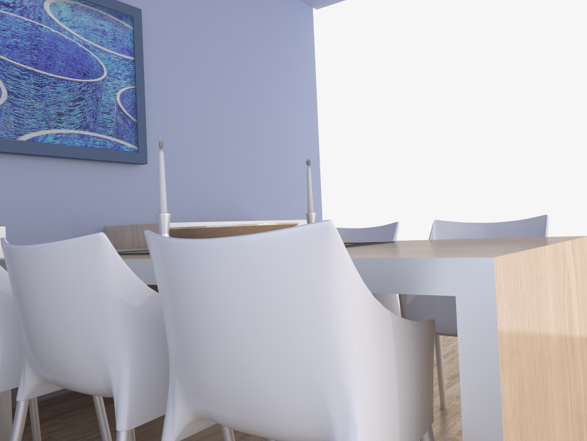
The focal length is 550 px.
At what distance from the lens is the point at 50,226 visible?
276cm

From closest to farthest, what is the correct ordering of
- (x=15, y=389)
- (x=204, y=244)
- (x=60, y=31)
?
(x=204, y=244) → (x=15, y=389) → (x=60, y=31)

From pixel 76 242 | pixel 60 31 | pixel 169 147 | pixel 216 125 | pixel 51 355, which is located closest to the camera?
pixel 76 242

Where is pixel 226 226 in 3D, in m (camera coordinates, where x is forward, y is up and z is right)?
(1.72, -0.02, -0.21)

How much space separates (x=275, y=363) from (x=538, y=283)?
24.2 inches

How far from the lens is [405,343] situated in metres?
1.00

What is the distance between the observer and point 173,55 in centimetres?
348

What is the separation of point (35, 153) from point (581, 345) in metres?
2.41

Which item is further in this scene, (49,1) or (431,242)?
(49,1)

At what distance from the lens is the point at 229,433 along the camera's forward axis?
4.75ft

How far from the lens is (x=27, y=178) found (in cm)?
268

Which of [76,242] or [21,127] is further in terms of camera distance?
[21,127]

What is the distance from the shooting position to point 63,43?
279 centimetres

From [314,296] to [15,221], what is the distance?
2.24m

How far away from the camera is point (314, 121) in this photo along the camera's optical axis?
4.76 m

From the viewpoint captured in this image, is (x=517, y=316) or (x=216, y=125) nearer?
(x=517, y=316)

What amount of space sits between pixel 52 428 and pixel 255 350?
1798mm

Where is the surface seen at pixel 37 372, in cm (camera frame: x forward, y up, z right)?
(140, -39, -65)

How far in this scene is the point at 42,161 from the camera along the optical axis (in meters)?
2.75

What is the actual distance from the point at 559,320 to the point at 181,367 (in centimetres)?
89

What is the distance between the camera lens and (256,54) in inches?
163

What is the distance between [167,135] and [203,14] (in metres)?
0.93

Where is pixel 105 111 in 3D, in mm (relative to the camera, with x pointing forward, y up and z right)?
(2978, 586, -1016)
